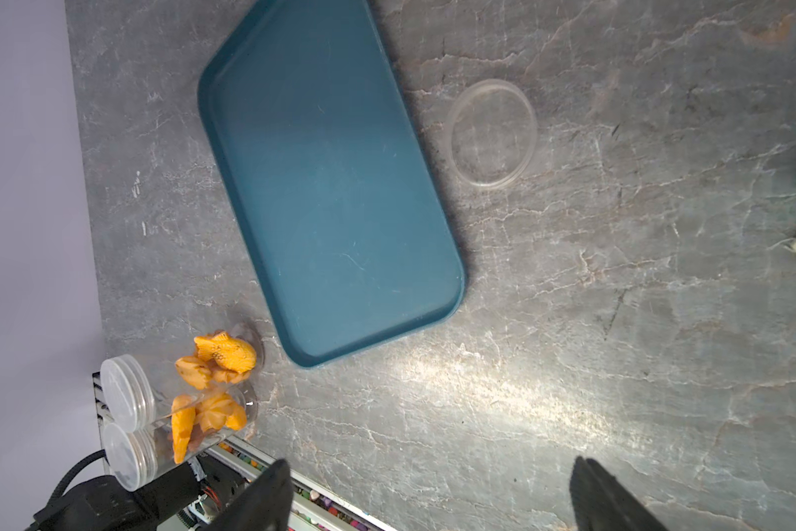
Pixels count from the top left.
**Reading the objects left to right like words in a sentence, does the lid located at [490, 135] come before or after the jar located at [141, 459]?
A) before
B) after**
B

**Which way do you tap the lid, right or left in this view, to close the gap between it and the jar?
A) left
B) right**
A

